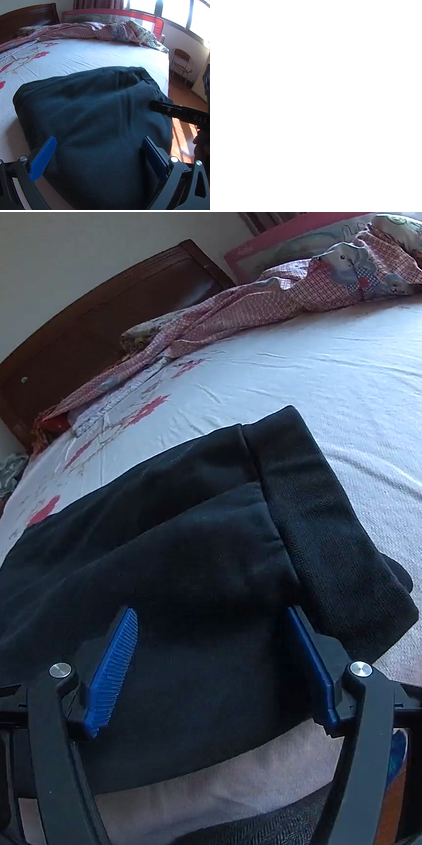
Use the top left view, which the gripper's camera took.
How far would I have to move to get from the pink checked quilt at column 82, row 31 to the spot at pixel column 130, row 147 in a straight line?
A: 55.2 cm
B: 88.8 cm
B: 88.8 cm
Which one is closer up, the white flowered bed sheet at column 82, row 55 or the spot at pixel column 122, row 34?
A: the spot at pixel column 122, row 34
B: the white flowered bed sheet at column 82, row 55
B: the white flowered bed sheet at column 82, row 55
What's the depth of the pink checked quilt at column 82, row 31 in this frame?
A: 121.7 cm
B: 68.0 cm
B: 68.0 cm
